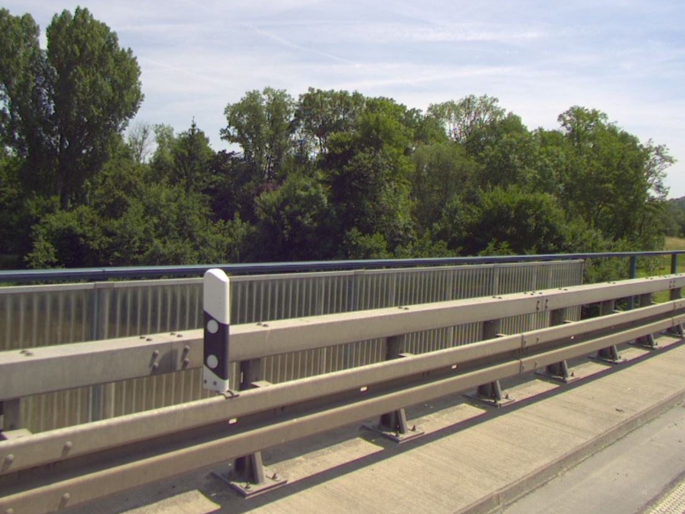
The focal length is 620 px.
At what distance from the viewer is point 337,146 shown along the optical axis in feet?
209

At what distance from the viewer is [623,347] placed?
316 inches

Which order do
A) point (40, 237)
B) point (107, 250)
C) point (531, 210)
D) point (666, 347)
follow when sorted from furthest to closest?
1. point (107, 250)
2. point (40, 237)
3. point (531, 210)
4. point (666, 347)

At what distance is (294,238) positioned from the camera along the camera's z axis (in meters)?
61.1

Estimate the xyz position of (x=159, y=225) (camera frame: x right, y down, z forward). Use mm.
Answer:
(-19581, -3233, 63904)

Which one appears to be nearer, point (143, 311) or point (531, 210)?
point (531, 210)

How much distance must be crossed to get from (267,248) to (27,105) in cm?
3512

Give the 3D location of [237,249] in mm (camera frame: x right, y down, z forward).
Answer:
(-11340, -745, 66066)

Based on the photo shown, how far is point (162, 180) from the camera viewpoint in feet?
223

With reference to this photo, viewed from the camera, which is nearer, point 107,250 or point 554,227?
point 554,227

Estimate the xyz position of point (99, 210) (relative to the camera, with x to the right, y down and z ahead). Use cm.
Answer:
(-2831, -519, 6871)

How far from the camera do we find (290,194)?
6354 centimetres

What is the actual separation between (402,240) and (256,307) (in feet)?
196

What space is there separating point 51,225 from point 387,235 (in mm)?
37449

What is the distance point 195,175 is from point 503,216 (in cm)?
3822

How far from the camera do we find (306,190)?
62.5 meters

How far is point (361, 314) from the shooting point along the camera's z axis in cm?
528

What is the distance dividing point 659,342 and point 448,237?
54.2 meters

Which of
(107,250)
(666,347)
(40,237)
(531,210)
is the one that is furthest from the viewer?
(107,250)

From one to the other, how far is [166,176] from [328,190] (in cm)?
1937

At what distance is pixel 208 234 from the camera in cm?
6539

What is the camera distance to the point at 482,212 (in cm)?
5916

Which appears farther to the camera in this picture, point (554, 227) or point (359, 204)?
point (359, 204)
